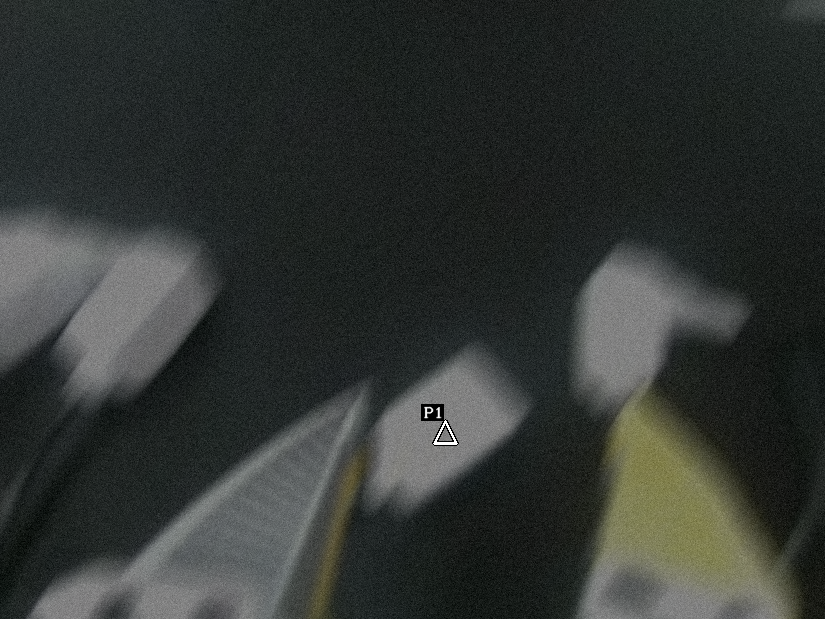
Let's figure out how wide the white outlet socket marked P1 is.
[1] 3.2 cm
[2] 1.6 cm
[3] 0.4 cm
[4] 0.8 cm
1
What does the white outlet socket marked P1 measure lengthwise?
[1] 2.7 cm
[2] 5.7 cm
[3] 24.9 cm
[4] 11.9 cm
2
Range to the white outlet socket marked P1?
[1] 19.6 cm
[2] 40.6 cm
1
